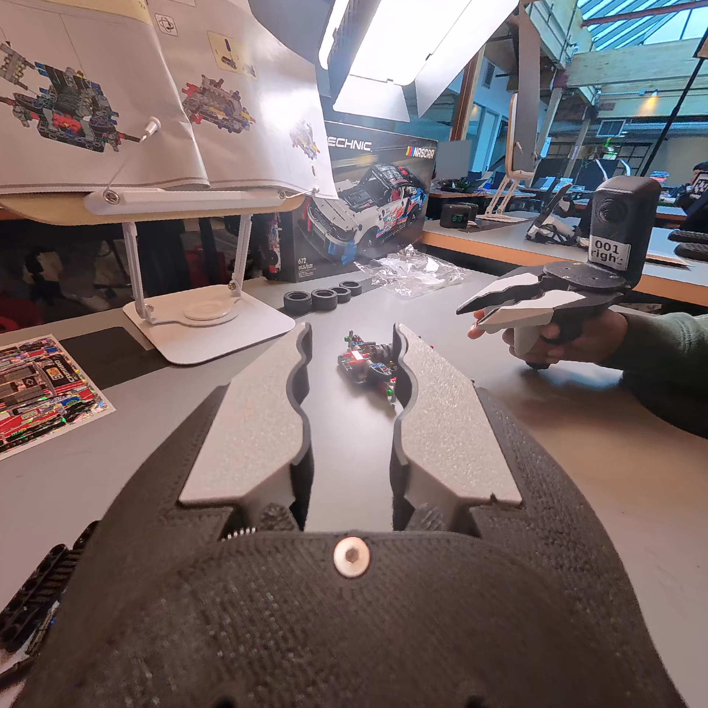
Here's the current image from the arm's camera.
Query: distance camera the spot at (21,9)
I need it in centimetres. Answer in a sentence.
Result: It's roughly 22.1 cm from the lens.
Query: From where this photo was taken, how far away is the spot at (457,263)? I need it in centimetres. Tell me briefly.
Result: 79.2 cm, roughly.
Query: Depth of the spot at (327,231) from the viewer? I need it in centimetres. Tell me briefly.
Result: Close to 57.5 cm.
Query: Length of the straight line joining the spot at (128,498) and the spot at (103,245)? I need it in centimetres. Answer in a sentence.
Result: The distance is about 224.5 cm.
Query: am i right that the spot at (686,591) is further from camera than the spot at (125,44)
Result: nope
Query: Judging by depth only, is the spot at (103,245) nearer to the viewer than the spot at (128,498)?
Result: nope
